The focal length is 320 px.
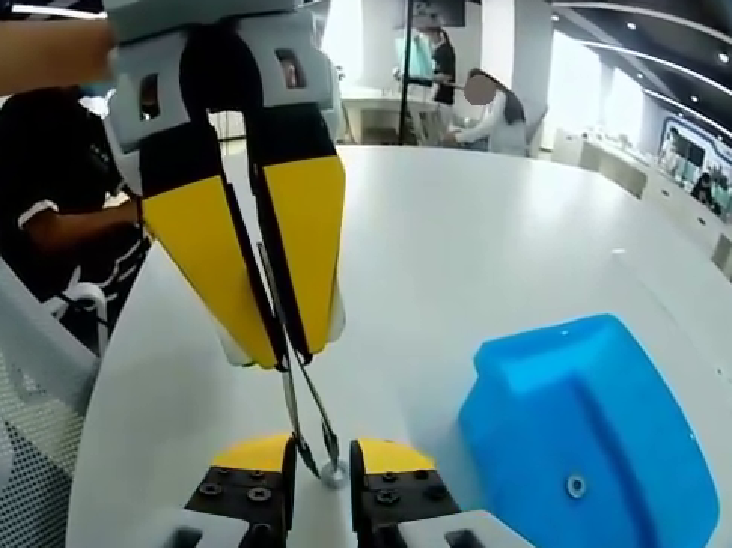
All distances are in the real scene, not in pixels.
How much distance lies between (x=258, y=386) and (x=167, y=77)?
160 millimetres

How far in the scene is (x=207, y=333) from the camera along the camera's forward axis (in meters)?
0.196

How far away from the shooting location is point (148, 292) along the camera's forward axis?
22.3 cm

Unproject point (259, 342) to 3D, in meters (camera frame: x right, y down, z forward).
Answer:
(-0.023, 0.015, 0.065)

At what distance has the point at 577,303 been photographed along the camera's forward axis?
254mm

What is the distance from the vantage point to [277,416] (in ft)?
0.502

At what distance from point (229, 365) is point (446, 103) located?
243.0 cm

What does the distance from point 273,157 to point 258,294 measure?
0.115ft

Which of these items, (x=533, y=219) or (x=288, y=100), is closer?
(x=288, y=100)

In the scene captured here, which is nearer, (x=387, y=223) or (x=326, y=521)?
(x=326, y=521)

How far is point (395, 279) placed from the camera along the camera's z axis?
0.260 meters

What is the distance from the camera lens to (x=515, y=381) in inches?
6.15

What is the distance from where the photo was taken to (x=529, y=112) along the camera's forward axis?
71.20 inches

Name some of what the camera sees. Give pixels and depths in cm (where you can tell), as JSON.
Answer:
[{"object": "tweezers", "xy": [330, 435]}, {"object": "blue container", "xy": [624, 423]}, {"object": "washer", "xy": [332, 474], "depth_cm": 12.9}]

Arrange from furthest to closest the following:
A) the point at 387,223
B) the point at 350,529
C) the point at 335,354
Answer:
the point at 387,223, the point at 335,354, the point at 350,529

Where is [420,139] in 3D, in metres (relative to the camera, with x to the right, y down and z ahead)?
(0.427, -1.000, 2.206)

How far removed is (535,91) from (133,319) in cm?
460.8

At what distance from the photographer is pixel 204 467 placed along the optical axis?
0.398 feet
